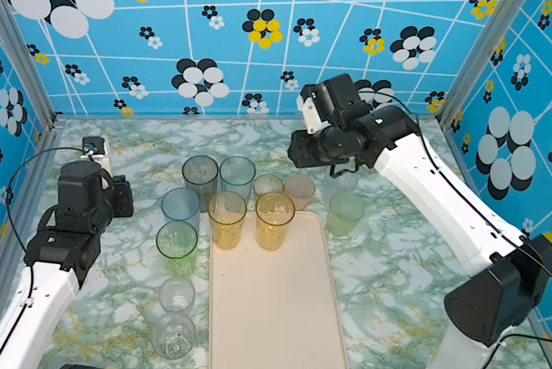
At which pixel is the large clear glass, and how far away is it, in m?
(173, 334), 0.838 m
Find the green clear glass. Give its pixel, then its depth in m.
(176, 248), 0.836 m
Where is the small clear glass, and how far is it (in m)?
(176, 293), 0.890 m
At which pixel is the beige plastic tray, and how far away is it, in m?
(273, 316), 0.857 m
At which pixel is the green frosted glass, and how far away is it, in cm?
(341, 223), 97.7 cm
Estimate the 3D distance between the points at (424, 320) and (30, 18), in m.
1.129
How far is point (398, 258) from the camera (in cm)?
94.4
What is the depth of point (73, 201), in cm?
58.0
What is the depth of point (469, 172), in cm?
115.1
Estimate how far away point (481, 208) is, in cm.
48.8
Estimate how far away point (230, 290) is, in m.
0.898
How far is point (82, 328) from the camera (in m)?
0.854
